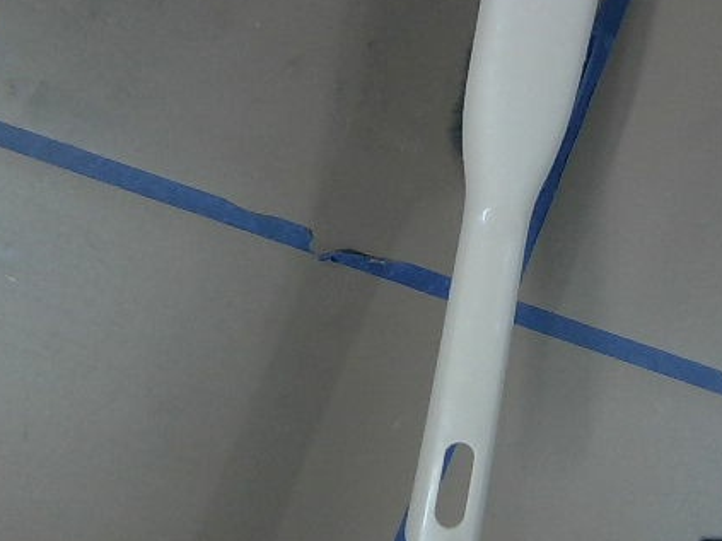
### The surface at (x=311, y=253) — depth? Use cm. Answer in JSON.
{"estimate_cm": 33.3}

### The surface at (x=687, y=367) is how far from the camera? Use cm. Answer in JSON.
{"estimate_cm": 33.9}

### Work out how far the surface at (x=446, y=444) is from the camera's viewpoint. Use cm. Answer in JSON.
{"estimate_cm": 25.9}

